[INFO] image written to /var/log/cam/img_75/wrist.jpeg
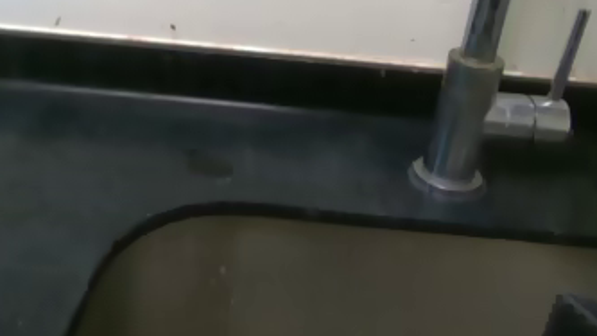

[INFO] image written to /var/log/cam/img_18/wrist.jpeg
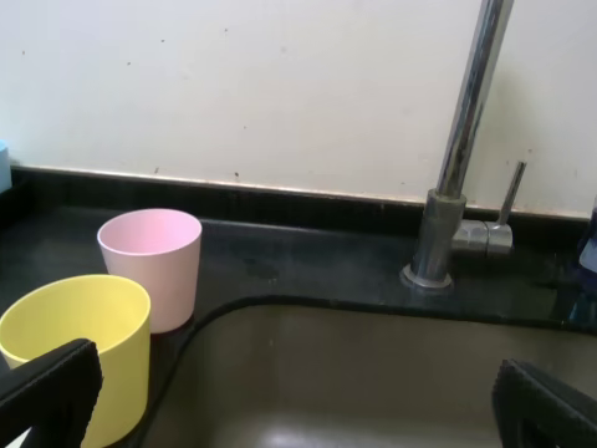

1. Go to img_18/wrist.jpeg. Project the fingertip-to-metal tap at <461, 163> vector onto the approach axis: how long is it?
11.4 inches.
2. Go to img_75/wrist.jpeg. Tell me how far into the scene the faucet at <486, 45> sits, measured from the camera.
Roughly 15.0 inches.
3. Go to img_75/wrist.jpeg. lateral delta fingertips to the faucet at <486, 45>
About 5.6 inches right.
